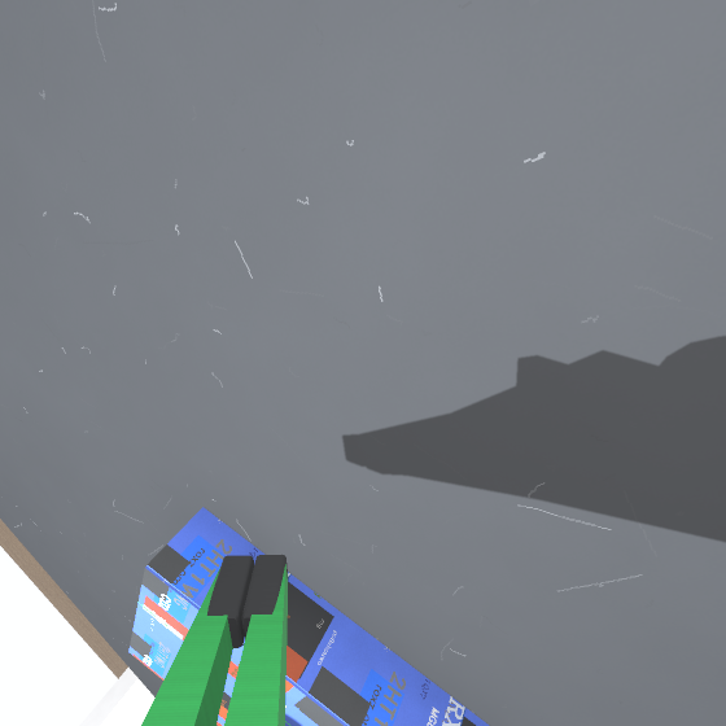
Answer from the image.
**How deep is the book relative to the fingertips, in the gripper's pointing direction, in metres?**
About 0.047 meters

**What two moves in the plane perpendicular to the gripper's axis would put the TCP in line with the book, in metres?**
Right 0.011 meters, down 0.092 meters

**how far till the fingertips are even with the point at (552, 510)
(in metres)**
About 0.011 meters

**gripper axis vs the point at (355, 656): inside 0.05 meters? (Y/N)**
N

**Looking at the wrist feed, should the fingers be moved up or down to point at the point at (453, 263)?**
Up

